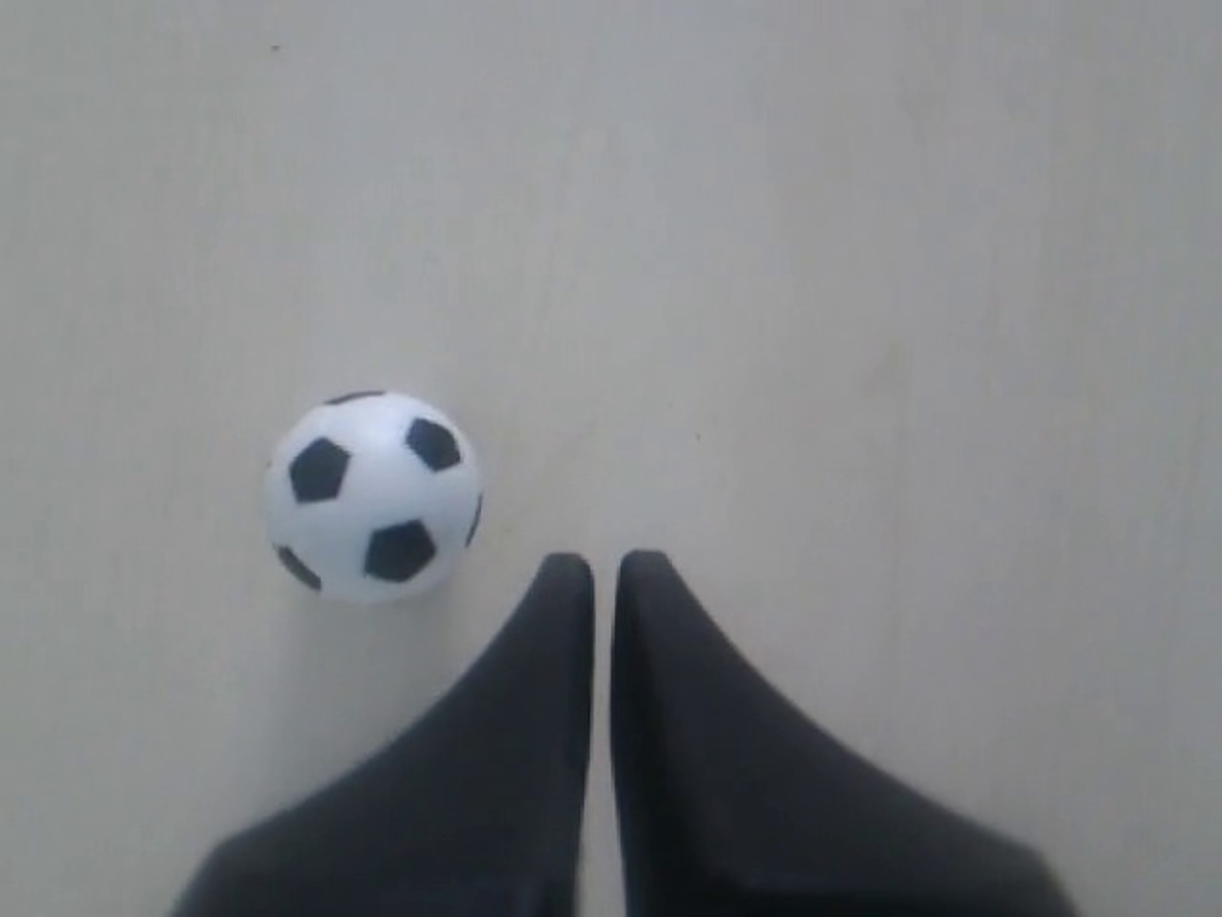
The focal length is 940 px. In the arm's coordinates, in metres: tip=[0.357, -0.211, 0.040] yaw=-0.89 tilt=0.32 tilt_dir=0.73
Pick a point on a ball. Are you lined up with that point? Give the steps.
Ball: at (371, 486)
Going straight down, the gripper lands at: (620, 576)
Gap right in the image ≈ -0.037 m
Gap up in the image ≈ 0.021 m
Image right, in the arm's axes = (cos(yaw), sin(yaw)) = (cos(-0.89), sin(-0.89)) = (0.629, -0.777)
Image up, in the arm's axes = (-sin(yaw), cos(yaw)) = (0.777, 0.629)
Move = gap right × image right + gap up × image up = -0.037 × (0.629, -0.777) + 0.021 × (0.777, 0.629) = (-0.007, 0.042) m
Target = tip + move = (0.357, -0.211) + (-0.007, 0.042) = (0.350, -0.169) m
Distance to move = √((-0.007)² + 0.042²) = 0.043 m
Lined up (within 0.02 m)? 0.043 ≥ 0.02, so no
